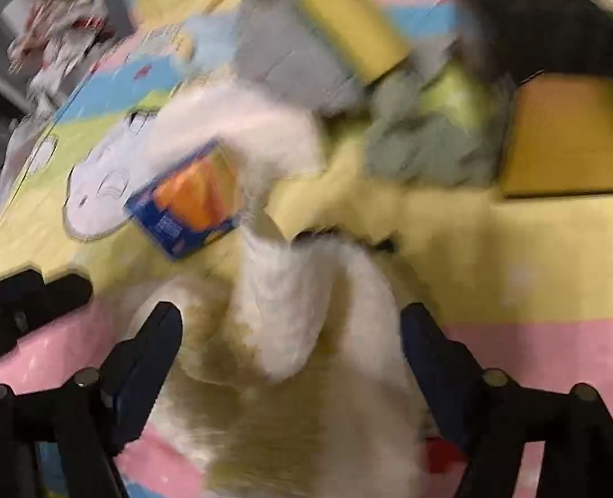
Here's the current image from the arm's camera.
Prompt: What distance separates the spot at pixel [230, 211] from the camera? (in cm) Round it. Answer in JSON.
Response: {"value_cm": 21}

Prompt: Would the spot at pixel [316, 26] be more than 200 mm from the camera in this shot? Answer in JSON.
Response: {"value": false}

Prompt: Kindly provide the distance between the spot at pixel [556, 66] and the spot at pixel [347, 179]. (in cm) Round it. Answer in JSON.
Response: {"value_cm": 14}

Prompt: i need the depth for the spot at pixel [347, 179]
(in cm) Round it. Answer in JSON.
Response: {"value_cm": 22}

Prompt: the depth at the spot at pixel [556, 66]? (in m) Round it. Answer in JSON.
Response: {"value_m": 0.11}

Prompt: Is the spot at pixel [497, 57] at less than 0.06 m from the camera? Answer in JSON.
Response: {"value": false}

